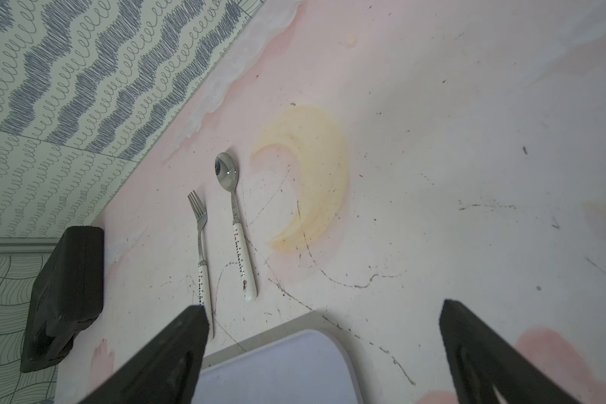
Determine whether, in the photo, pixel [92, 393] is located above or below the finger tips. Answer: below
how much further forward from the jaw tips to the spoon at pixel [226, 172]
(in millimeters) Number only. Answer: 232
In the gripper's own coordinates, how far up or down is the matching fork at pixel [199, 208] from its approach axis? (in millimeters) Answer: 124 down
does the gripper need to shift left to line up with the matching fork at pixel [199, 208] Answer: yes
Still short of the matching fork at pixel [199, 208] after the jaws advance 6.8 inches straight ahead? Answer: yes
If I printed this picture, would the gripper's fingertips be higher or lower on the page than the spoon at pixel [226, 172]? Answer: lower
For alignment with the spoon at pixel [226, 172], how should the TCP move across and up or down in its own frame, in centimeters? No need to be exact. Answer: 12 left, 6 down
